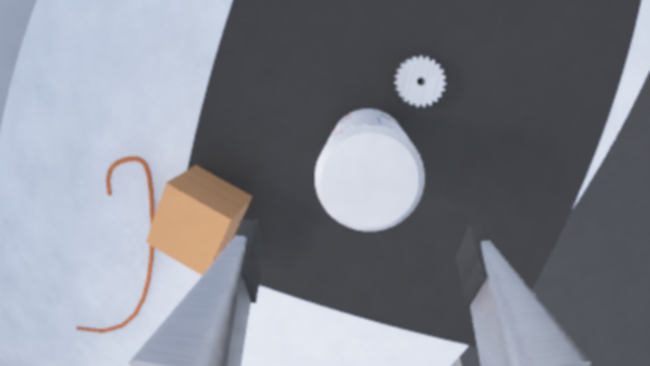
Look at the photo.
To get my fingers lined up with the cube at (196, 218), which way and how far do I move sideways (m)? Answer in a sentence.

Measured left/right from the fingertips, the cube at (196, 218) sits 0.128m to the left.

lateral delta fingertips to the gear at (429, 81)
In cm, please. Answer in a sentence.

With respect to the gripper tips, the lateral displacement of the gear at (429, 81) is 6.3cm to the right.

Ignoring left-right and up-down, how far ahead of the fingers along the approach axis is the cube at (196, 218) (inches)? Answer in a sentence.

The approach depth from the fingertips to the cube at (196, 218) is about 4.4in.

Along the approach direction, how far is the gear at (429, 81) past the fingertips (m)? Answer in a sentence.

Along the tool axis, the gear at (429, 81) sits beyond the tool tip by 0.200m.

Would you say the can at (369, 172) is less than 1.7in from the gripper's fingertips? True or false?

False

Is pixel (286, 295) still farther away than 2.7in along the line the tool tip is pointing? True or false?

True

